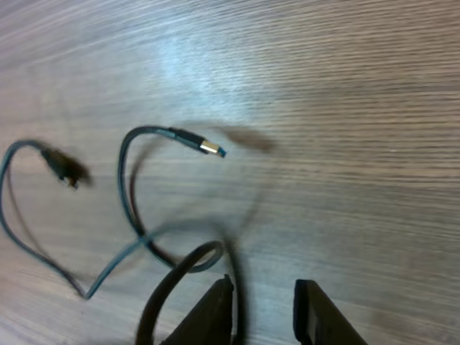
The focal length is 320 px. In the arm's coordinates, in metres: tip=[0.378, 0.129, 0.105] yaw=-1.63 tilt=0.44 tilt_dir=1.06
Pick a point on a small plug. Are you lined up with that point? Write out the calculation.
Small plug: pixel (69, 171)
Spot straight below the gripper: (342, 193)
Offset right in the image ≈ -0.255 m
Offset up in the image ≈ -0.010 m (as if seen from straight overhead; perspective puts the point's pixel above the landing spot)
Image right, in the arm's axes = (cos(yaw), sin(yaw)) = (cos(-1.63), sin(-1.63)) = (-0.059, -0.998)
Image up, in the arm's axes = (-sin(yaw), cos(yaw)) = (0.998, -0.059)
Move = offset right · image right + offset up · image up = -0.255 · (-0.059, -0.998) + (-0.010) · (0.998, -0.059) = (0.005, 0.255) m
Goal = tip + move = (0.378, 0.129) + (0.005, 0.255) = (0.383, 0.384) m
Distance to move = √(0.005² + 0.255²) = 0.255 m
Lined up (within 0.02 m)? 0.255 ≥ 0.02, so no
